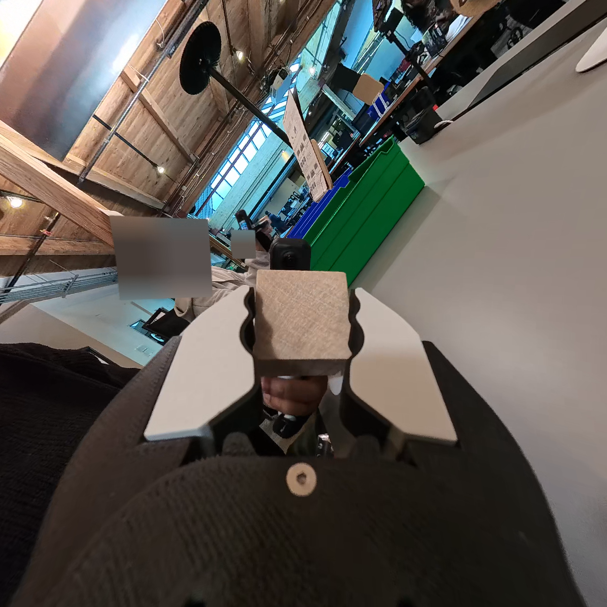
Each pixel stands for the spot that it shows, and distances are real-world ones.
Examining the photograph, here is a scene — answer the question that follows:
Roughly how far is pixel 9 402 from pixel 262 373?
0.288 meters

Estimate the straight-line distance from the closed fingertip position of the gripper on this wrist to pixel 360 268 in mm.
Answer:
340

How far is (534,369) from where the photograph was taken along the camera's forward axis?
145 millimetres

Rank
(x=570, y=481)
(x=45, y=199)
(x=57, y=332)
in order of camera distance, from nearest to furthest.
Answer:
(x=570, y=481) < (x=45, y=199) < (x=57, y=332)

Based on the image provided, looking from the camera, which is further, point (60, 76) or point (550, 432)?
point (60, 76)

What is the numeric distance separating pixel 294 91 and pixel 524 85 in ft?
3.293

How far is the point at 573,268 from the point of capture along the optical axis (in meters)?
0.161

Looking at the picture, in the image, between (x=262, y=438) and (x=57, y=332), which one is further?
(x=57, y=332)

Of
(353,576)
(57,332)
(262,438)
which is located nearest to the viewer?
(353,576)

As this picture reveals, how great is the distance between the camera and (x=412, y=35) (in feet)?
15.454

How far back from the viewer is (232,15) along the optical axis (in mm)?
4049

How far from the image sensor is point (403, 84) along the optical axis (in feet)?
7.157

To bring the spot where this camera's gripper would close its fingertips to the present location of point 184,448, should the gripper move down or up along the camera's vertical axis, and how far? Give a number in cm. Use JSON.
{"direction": "down", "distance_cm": 4.1}

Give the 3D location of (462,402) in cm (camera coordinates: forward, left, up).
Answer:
(7.1, -4.4, -2.8)

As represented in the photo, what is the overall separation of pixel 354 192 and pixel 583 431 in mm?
398

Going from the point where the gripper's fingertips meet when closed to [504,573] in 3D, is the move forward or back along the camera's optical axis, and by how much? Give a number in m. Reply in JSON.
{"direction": "back", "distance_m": 0.106}

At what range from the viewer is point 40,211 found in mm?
3275

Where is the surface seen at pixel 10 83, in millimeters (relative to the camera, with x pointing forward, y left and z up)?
(1735, 1993, 1495)

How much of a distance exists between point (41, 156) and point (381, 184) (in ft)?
11.115

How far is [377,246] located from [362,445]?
0.444 m

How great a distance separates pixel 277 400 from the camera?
241 millimetres

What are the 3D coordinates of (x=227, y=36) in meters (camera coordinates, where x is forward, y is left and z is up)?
(4.265, 1.268, 4.471)

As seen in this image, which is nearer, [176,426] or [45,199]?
[176,426]

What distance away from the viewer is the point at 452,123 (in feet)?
1.816

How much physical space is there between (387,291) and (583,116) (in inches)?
9.43

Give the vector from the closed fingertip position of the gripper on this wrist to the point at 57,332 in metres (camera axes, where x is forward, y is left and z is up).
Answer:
(3.286, 3.316, -0.401)

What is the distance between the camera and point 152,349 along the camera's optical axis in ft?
14.223
